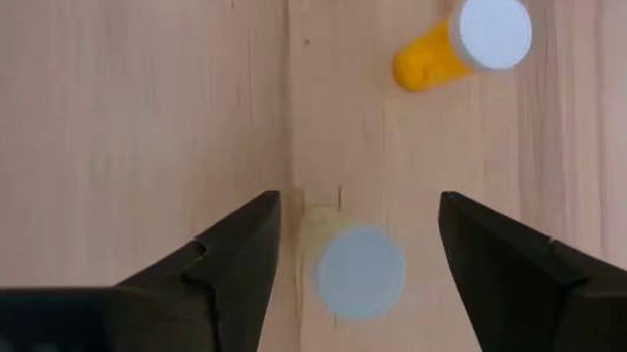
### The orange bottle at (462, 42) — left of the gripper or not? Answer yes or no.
No

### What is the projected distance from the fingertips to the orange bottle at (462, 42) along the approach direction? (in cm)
Roughly 2.5 cm ahead of the tips.

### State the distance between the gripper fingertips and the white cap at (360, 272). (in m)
That's about 0.019 m.

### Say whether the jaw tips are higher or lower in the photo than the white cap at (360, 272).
In the photo, the jaw tips appear higher than the white cap at (360, 272).

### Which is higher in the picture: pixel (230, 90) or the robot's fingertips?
Pixel (230, 90) is higher in the picture.

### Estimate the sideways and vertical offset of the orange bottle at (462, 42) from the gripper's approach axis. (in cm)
It's 3.1 cm to the right and 4.3 cm up in the gripper's frame.

